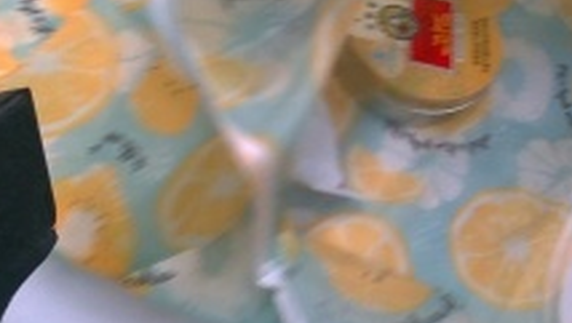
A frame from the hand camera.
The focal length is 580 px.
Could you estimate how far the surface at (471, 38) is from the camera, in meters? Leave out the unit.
0.244
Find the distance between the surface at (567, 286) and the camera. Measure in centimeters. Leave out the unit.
22.7
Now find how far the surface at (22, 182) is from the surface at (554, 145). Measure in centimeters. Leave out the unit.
23.6
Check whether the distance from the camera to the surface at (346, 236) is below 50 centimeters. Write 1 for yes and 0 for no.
1
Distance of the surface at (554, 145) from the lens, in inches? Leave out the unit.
10.0
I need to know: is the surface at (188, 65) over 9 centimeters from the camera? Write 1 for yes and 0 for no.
1
